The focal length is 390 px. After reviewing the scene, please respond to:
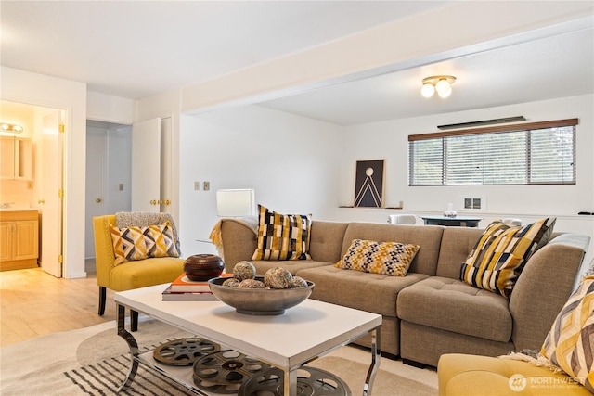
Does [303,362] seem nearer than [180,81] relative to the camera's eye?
Yes

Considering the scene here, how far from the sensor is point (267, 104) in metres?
5.88

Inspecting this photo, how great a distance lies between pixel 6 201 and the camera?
6066 mm

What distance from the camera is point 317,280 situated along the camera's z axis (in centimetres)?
280

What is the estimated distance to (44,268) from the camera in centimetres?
531

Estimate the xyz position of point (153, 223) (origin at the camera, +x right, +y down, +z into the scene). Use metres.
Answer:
(-1.33, 0.23, 3.59)

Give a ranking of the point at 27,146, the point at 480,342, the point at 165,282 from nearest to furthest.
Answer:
1. the point at 480,342
2. the point at 165,282
3. the point at 27,146

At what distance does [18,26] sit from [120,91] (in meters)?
1.98

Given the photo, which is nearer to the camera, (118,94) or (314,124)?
(118,94)

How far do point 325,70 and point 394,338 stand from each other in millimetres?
2399

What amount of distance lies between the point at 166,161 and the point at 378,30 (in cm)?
333

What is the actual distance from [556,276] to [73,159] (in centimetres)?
514

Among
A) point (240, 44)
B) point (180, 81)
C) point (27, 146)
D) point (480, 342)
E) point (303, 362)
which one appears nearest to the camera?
point (303, 362)

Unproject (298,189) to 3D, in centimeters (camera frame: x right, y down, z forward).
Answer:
(2, -14, 660)

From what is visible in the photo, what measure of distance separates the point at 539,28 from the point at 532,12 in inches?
4.9

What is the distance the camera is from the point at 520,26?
253 cm

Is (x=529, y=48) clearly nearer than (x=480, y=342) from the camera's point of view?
No

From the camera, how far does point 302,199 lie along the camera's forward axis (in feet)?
21.9

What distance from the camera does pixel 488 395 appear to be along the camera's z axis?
108cm

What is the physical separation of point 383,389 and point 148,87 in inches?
183

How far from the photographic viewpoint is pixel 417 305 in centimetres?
228

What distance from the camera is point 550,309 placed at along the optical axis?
1912 millimetres

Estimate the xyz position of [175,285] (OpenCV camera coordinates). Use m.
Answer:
(-0.60, 0.43, 1.92)
